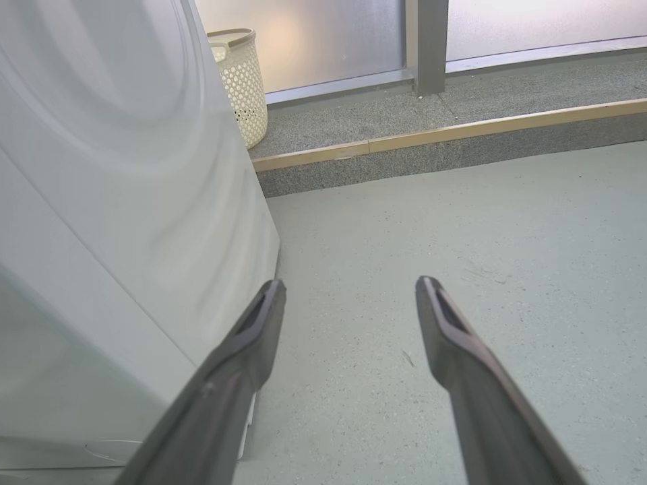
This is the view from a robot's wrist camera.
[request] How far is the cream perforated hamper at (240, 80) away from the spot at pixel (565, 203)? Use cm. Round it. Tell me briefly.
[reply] That's roughly 84 cm.
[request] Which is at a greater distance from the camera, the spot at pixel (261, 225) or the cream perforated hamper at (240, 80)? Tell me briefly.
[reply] The cream perforated hamper at (240, 80) is deeper.
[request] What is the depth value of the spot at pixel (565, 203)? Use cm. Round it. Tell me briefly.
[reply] About 74 cm from the camera.
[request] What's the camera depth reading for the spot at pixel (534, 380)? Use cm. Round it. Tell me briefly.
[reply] Looks like 48 cm.
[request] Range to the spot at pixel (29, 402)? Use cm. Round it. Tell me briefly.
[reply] Close to 30 cm.
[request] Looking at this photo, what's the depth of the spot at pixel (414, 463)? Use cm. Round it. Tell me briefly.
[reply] It's roughly 43 cm from the lens.
